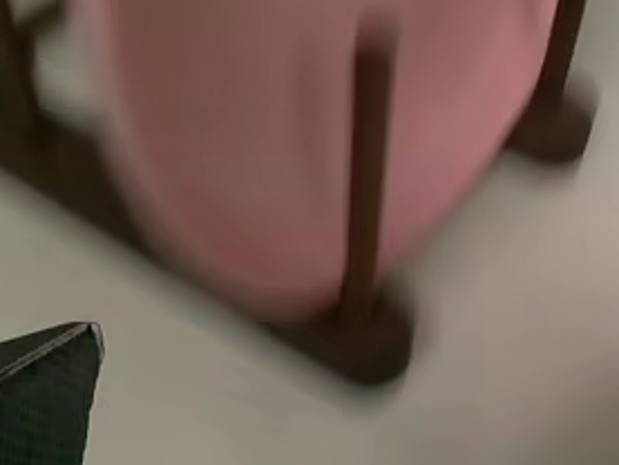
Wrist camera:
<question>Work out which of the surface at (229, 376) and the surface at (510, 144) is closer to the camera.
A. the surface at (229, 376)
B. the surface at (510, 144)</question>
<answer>A</answer>
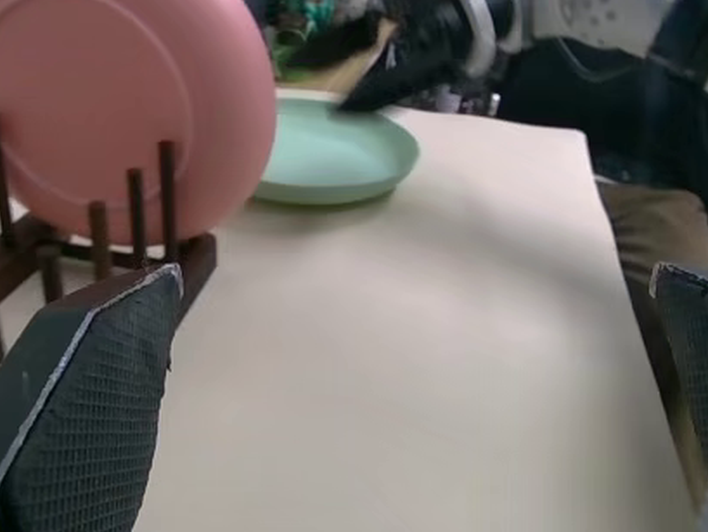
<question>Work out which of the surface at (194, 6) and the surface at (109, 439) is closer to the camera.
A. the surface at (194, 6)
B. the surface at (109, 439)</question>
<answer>B</answer>
